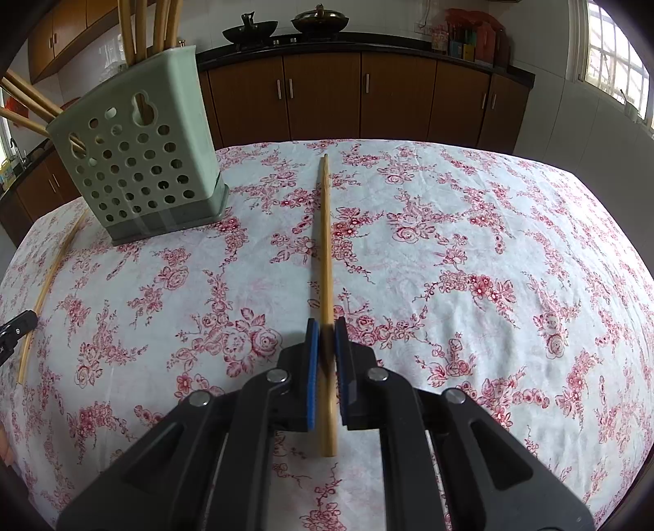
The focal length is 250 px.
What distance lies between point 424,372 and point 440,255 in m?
0.086

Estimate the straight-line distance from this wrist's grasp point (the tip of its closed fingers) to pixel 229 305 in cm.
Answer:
6.1

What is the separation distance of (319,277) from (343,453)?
100 mm

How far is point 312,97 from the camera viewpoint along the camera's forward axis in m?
1.043

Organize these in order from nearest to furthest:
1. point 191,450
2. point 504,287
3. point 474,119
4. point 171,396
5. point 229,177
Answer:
point 191,450
point 171,396
point 504,287
point 229,177
point 474,119

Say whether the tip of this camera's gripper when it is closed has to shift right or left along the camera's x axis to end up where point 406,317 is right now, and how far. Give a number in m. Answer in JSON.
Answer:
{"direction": "right", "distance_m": 0.044}

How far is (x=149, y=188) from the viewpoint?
0.498 feet

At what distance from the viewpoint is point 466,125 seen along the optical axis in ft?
3.812

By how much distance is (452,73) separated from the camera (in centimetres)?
91.6

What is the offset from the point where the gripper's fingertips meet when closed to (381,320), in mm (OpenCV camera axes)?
(29, -7, 3)

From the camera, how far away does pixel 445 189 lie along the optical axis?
218 millimetres

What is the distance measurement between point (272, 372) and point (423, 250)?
13.2cm

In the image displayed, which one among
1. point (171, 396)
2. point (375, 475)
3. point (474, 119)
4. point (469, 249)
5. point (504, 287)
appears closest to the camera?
point (375, 475)

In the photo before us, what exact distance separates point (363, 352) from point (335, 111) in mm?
1313

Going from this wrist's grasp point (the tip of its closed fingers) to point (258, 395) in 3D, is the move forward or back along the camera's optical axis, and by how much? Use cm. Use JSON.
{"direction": "back", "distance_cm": 6.3}

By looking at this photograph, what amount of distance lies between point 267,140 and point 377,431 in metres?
1.380

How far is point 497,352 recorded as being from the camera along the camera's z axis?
0.114 metres

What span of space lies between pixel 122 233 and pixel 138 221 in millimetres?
28

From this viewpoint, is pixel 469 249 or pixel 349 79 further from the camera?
pixel 349 79

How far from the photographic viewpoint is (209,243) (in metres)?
0.174

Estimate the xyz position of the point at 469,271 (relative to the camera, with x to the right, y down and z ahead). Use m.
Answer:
(0.099, 0.003, 0.153)

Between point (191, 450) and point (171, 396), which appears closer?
point (191, 450)

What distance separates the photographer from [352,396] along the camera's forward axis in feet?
0.233

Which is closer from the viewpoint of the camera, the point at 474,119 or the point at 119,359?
the point at 119,359

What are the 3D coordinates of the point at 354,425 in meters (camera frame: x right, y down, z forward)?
(0.009, 0.048, 0.066)

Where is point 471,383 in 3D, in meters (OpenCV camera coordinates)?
(0.076, 0.061, 0.105)

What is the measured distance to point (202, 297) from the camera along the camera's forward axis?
144mm
